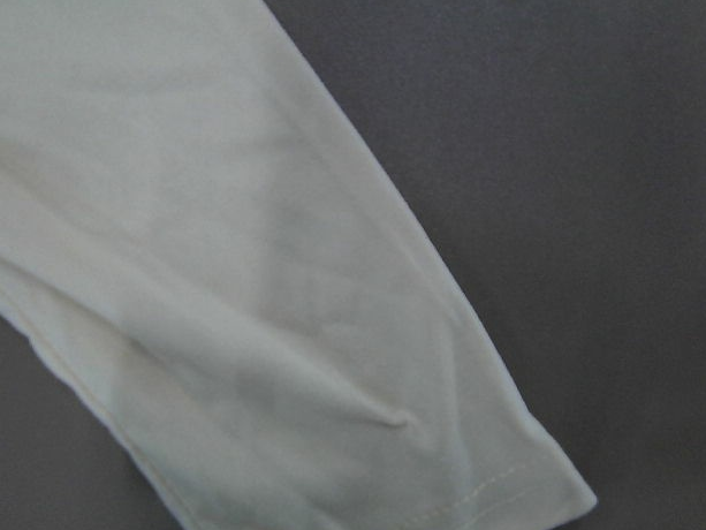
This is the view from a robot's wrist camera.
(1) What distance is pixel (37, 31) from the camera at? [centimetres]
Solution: Pixel (37, 31) sits about 14.4 cm away.
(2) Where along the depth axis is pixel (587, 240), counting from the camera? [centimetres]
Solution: Depth: 14.6 cm.
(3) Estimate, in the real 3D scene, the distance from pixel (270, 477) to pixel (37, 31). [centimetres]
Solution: Close to 13.9 cm.
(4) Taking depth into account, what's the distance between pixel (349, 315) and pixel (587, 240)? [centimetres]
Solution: My estimate is 6.9 cm.
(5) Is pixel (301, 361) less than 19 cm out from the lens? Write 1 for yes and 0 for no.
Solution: 1
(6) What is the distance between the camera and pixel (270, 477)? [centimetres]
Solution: That's 15.2 cm.
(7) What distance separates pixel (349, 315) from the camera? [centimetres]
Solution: Its depth is about 14.8 cm.
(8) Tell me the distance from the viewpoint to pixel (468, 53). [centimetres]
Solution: It's about 14.3 cm away.
